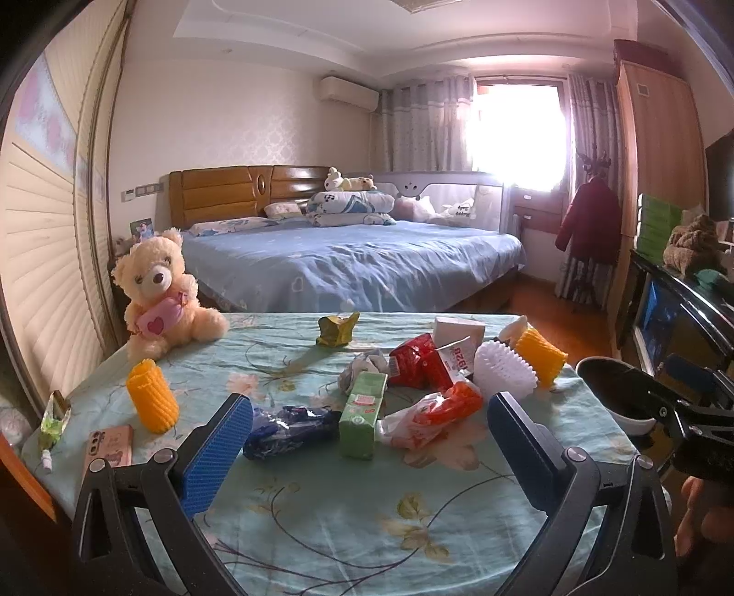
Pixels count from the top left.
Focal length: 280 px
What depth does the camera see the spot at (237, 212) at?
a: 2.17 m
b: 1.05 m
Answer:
a
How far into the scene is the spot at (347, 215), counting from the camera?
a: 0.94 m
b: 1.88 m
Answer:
b
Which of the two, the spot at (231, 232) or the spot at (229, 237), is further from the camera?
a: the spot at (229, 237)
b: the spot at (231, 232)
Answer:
b
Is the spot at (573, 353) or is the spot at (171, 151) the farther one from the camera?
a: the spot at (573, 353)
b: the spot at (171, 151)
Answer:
b
